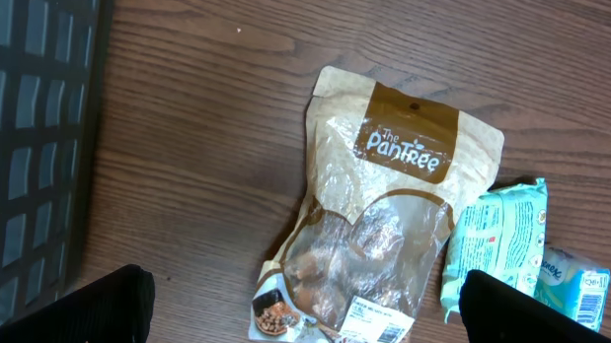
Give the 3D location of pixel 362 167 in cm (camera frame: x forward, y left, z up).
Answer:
(23.7, -4.2, 0.3)

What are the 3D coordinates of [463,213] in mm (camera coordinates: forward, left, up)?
(255, -126, -33)

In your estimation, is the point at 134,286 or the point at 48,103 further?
the point at 48,103

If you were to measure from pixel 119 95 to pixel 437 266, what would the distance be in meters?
0.302

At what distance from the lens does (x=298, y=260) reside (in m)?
0.247

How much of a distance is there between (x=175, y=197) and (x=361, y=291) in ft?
0.549

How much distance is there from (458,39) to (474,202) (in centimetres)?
13.0

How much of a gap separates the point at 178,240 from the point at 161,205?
3.3cm

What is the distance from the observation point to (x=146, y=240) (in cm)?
26.7

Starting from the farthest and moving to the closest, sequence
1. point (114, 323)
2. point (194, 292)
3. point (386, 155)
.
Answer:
point (194, 292) > point (386, 155) > point (114, 323)

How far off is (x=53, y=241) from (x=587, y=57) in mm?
426

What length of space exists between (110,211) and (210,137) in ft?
0.343

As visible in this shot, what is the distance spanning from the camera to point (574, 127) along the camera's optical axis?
273mm

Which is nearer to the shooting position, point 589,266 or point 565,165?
point 589,266

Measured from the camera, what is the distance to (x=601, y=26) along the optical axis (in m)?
0.261

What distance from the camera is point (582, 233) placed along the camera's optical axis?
289 mm

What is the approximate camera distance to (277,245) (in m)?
0.274

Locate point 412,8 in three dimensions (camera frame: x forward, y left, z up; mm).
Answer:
(251, -84, 129)

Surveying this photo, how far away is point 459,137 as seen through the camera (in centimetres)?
23.6

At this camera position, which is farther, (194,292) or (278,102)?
(194,292)

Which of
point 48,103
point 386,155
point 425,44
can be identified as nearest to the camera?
point 48,103

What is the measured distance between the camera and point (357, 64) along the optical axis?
0.255 metres

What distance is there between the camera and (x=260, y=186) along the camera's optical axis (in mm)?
266
